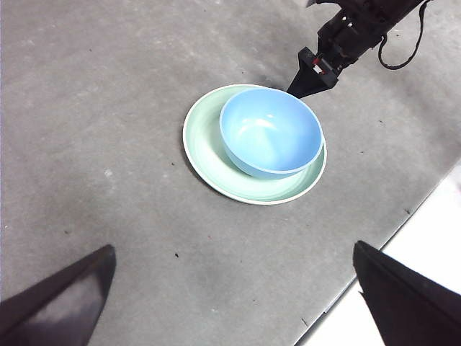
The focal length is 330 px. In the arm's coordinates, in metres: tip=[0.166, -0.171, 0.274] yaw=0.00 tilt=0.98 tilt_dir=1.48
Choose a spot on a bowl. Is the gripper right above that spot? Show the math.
Bowl: at (270, 130)
Going straight down, the gripper lands: below the picture
Gap right in the picture ~ 0.080 m
Gap up in the picture ~ 0.278 m
Picture right, in the arm's axes = (cos(yaw), sin(yaw)) = (cos(0.00), sin(0.00)) = (1.000, 0.000)
Picture up, in the arm's axes = (-sin(yaw), cos(yaw)) = (0.000, 1.000)
Move = gap right * picture right + gap up * picture up = 0.080 * (1.000, 0.000) + 0.278 * (0.000, 1.000) = (0.080, 0.278) m
Target = tip + move = (0.166, -0.171) + (0.080, 0.278) = (0.246, 0.107) m
Length of the move = sqrt(0.080**2 + 0.278**2) = 0.289 m
Lined up (within 0.02 m)? 0.289 >= 0.02, so no
